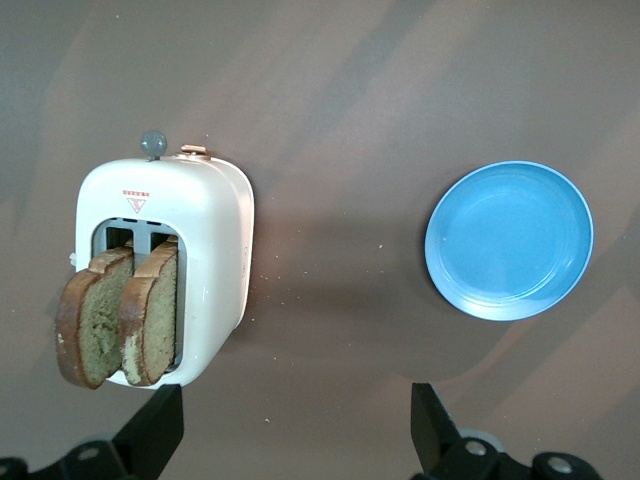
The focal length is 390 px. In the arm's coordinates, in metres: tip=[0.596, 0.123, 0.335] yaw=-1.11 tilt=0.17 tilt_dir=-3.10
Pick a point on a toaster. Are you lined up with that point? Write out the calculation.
Toaster: at (190, 195)
Where the gripper would land: (334, 227)
Gap right in the image ≈ -0.118 m
Gap up in the image ≈ 0.062 m
Image right, in the arm's axes = (cos(yaw), sin(yaw)) = (cos(-1.11), sin(-1.11)) = (0.445, -0.896)
Image up, in the arm's axes = (-sin(yaw), cos(yaw)) = (0.896, 0.445)
Move = gap right × image right + gap up × image up = -0.118 × (0.445, -0.896) + 0.062 × (0.896, 0.445) = (0.003, 0.133) m
Goal = tip + move = (0.596, 0.123) + (0.003, 0.133) = (0.599, 0.256) m
Distance to move = √(0.003² + 0.133²) = 0.133 m
Lined up (within 0.02 m)? 0.133 ≥ 0.02, so no
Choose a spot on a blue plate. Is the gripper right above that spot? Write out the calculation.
Blue plate: at (510, 240)
Where the gripper would land: (334, 227)
Gap right in the image ≈ 0.223 m
Gap up in the image ≈ -0.017 m
Image right, in the arm's axes = (cos(yaw), sin(yaw)) = (cos(-1.11), sin(-1.11)) = (0.445, -0.896)
Image up, in the arm's axes = (-sin(yaw), cos(yaw)) = (0.896, 0.445)
Move = gap right × image right + gap up × image up = 0.223 × (0.445, -0.896) + (-0.017) × (0.896, 0.445) = (0.084, -0.207) m
Goal = tip + move = (0.596, 0.123) + (0.084, -0.207) = (0.680, -0.084) m
Distance to move = √(0.084² + (-0.207)²) = 0.223 m
Lined up (within 0.02 m)? 0.223 ≥ 0.02, so no
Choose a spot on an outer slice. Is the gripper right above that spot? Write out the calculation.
Outer slice: at (87, 350)
Where the gripper would land: (334, 227)
Gap right in the image ≈ -0.187 m
Gap up in the image ≈ -0.053 m
Image right, in the arm's axes = (cos(yaw), sin(yaw)) = (cos(-1.11), sin(-1.11)) = (0.445, -0.896)
Image up, in the arm's axes = (-sin(yaw), cos(yaw)) = (0.896, 0.445)
Move = gap right × image right + gap up × image up = -0.187 × (0.445, -0.896) + (-0.053) × (0.896, 0.445) = (-0.131, 0.144) m
Goal = tip + move = (0.596, 0.123) + (-0.131, 0.144) = (0.465, 0.267) m
Distance to move = √((-0.131)² + 0.144²) = 0.195 m
Lined up (within 0.02 m)? 0.195 ≥ 0.02, so no
